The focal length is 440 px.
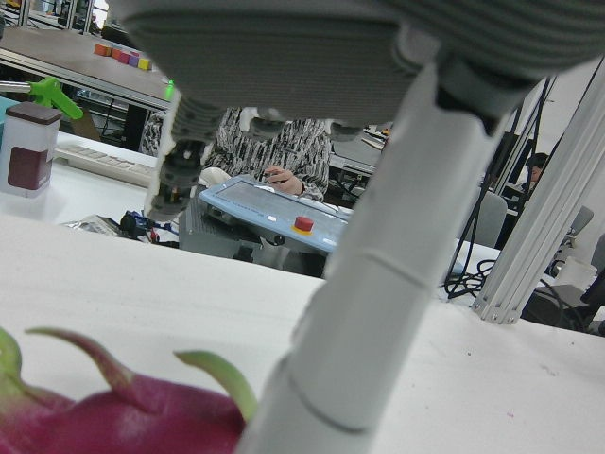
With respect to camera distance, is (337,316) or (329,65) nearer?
(337,316)

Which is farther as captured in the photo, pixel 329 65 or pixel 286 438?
pixel 329 65

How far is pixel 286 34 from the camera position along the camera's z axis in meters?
0.079

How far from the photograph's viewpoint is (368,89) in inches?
3.61

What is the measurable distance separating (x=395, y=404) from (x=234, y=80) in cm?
30.5

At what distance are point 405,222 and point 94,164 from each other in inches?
35.48

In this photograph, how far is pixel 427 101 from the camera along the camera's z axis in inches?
2.66

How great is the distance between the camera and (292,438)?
63 millimetres

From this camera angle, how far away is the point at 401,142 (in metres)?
0.068

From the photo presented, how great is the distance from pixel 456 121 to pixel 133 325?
30.1cm

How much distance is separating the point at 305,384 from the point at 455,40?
54 millimetres

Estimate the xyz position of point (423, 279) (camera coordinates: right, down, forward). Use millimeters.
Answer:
(18, 8, 65)

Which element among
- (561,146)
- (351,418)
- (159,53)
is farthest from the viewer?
(561,146)

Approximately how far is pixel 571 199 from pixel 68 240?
61.9cm

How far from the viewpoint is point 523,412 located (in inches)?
15.10

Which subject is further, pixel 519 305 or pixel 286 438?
pixel 519 305

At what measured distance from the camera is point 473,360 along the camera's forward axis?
17.94 inches

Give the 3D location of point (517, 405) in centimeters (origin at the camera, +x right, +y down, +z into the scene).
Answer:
(19.2, 16.2, 39.2)

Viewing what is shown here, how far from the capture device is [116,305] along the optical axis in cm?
32.9

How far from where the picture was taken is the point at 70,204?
2.264 feet

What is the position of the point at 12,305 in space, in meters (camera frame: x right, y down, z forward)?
(-0.197, 0.055, 0.294)

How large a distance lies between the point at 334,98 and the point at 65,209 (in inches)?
26.82

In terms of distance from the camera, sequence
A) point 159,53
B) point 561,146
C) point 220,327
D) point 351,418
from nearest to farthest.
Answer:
point 351,418 < point 159,53 < point 220,327 < point 561,146
